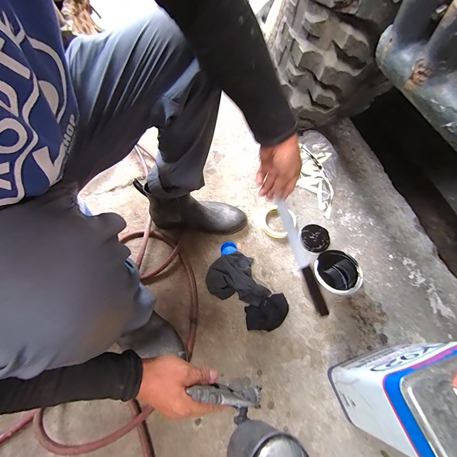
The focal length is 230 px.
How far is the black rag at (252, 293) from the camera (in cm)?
58.1
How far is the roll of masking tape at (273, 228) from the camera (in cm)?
68.7
